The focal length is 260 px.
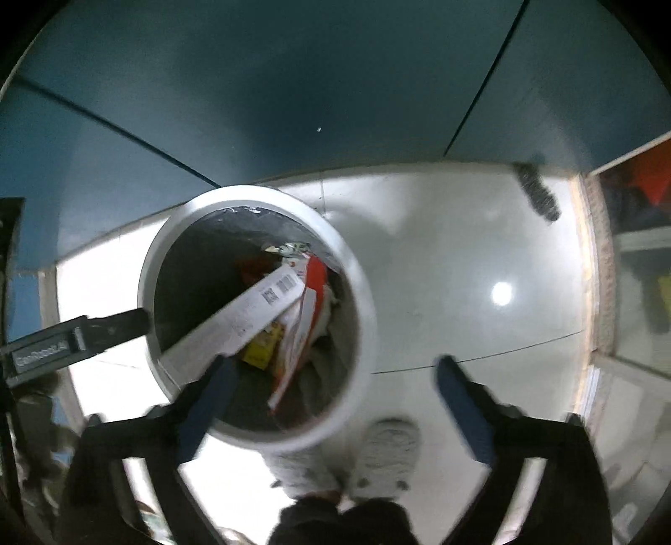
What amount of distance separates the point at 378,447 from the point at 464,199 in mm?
445

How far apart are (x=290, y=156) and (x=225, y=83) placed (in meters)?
0.164

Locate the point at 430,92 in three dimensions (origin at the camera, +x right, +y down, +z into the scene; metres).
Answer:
(0.092, -0.185, 0.183)

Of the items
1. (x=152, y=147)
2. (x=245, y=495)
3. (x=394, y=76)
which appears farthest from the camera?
(x=245, y=495)

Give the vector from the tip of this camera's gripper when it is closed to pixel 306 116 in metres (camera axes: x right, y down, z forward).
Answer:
(-0.030, -0.210, 0.095)

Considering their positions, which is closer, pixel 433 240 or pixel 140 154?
pixel 140 154

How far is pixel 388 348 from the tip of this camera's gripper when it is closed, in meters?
0.286

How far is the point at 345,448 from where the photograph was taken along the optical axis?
406mm

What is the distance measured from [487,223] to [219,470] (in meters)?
0.747

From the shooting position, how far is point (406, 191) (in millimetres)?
381

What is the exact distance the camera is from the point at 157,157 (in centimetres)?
23.0

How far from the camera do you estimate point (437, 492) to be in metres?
0.390

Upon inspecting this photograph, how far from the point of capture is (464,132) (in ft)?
0.834

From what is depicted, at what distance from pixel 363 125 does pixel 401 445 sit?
1.591ft

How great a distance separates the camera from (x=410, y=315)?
1.280 feet

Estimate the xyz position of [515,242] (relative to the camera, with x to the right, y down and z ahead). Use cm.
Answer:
(31.7, -7.6, 36.7)

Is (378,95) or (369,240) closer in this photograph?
(378,95)

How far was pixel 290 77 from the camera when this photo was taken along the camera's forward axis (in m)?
0.159

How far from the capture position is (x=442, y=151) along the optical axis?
0.310 metres

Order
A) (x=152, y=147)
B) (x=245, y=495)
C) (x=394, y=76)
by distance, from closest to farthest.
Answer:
(x=394, y=76)
(x=152, y=147)
(x=245, y=495)

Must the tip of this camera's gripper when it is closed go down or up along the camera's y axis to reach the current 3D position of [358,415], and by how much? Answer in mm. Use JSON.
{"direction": "down", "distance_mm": 187}

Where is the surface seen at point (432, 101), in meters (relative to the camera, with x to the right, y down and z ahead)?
(0.100, -0.187, 0.200)

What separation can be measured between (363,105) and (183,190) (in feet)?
0.970

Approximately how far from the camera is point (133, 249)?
43.3 centimetres

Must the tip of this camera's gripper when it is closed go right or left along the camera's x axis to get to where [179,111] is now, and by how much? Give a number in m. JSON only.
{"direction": "left", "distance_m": 0.145}

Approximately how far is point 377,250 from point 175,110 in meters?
0.329

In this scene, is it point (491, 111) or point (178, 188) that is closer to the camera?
point (491, 111)
